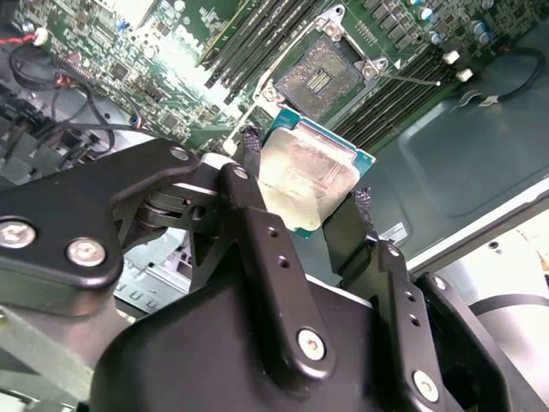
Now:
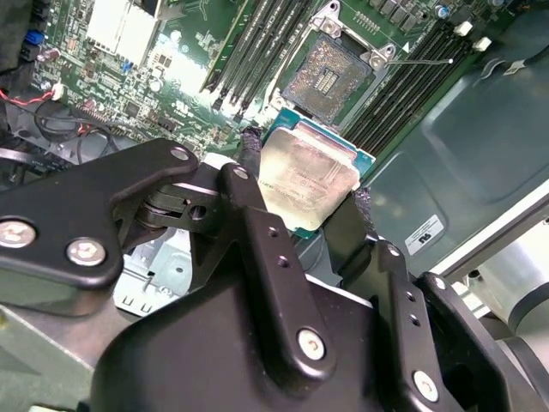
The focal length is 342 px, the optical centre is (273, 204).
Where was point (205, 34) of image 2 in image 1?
[209, 11]
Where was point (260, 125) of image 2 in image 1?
[249, 112]
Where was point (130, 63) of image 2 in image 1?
[127, 24]
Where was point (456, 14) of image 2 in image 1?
[447, 42]
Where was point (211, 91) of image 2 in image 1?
[206, 68]
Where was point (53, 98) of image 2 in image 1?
[35, 42]
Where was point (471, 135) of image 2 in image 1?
[443, 155]
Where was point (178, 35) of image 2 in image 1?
[182, 6]
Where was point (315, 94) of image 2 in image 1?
[306, 92]
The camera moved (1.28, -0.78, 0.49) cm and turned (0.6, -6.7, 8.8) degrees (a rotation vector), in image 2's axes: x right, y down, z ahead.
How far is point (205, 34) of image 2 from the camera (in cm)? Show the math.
Same point in image 1: (209, 11)
Lens distortion: small
Corrected for the turn = (209, 11) rotated by (-0.6, 6.7, -8.8) degrees = (222, 28)
Shift in x = 222 - 205 = 17 px
Pixels from centre = 222 - 273 = -51 px
Depth = (focal length * move right - pixels from centre * move ahead) / shift = (342 * 1.28 - (-51) * 0.49) / 17 = (437.76 - (-24.99)) / 17 = 462.75 / 17 = 27.2 cm
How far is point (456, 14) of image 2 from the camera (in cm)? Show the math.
Same point in image 1: (447, 42)
Lens distortion: small
Corrected for the turn = (447, 42) rotated by (-0.6, 6.7, -8.8) degrees = (470, 7)
Shift in x = 470 - 456 = 14 px
Pixels from centre = 470 - 273 = 197 px
Depth = (focal length * move right - pixels from centre * move ahead) / shift = (342 * 1.28 - 197 * 0.49) / 14 = (437.76 - 96.53) / 14 = 341.23 / 14 = 24.4 cm
